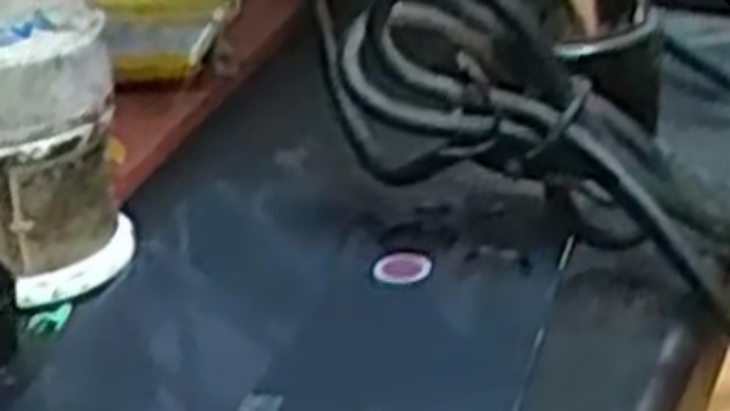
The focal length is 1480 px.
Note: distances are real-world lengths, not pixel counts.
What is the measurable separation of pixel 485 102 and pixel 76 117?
0.201ft

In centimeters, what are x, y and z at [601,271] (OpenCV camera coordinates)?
(3.6, 1.0, 22.8)

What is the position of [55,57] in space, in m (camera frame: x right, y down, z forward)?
(-0.046, -0.022, 0.216)

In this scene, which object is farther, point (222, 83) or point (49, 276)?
point (222, 83)

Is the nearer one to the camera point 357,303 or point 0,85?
point 0,85

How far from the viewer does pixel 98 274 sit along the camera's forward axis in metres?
0.237

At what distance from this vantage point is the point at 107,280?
0.238 m

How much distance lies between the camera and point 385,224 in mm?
247

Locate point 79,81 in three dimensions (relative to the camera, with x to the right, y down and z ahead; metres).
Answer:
(-0.042, -0.018, 0.218)

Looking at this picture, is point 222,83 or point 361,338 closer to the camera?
point 361,338

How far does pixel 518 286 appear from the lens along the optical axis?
0.232m

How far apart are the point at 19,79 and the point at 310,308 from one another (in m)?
0.061

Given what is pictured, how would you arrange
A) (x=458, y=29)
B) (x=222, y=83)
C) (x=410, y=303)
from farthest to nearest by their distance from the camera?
(x=222, y=83) → (x=410, y=303) → (x=458, y=29)

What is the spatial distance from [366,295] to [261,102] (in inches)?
2.46

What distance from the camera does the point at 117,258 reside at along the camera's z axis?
240mm

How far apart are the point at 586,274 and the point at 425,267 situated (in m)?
0.024

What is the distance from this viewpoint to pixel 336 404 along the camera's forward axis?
0.252 metres

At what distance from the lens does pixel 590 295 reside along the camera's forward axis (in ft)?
0.735

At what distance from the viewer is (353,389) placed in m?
0.249

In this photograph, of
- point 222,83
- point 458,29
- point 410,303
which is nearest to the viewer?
point 458,29

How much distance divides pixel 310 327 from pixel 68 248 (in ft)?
0.137

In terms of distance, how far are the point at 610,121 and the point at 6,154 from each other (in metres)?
0.089

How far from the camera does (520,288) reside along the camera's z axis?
23.1cm
